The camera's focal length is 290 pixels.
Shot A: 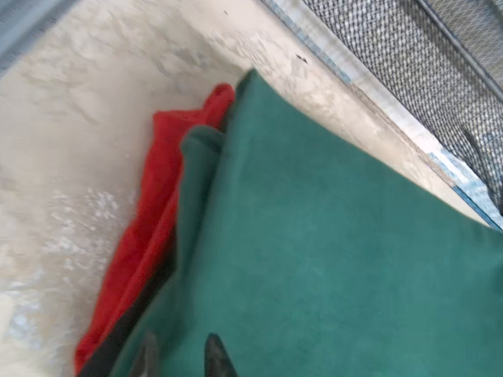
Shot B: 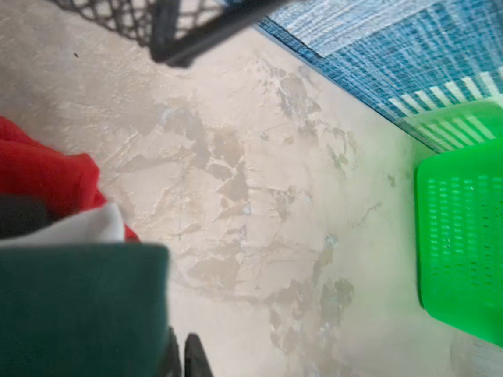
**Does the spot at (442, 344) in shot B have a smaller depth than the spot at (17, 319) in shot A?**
no

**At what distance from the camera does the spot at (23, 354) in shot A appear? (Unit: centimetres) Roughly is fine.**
13cm

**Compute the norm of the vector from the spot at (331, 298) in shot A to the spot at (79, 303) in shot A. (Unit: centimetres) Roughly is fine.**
14cm

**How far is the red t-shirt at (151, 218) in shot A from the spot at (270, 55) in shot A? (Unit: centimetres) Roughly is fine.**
21cm

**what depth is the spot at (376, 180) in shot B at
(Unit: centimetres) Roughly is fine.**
37cm

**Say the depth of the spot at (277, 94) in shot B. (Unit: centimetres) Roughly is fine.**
24cm

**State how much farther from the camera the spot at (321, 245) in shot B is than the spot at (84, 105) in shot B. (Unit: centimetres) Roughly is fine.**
16cm

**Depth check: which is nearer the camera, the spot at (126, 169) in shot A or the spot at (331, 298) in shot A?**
the spot at (331, 298) in shot A

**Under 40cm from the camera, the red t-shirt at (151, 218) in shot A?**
yes

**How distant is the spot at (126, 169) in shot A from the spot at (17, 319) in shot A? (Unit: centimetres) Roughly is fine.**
10cm

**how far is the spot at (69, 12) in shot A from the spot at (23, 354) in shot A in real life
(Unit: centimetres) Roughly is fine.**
21cm

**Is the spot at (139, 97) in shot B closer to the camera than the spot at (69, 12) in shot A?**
yes

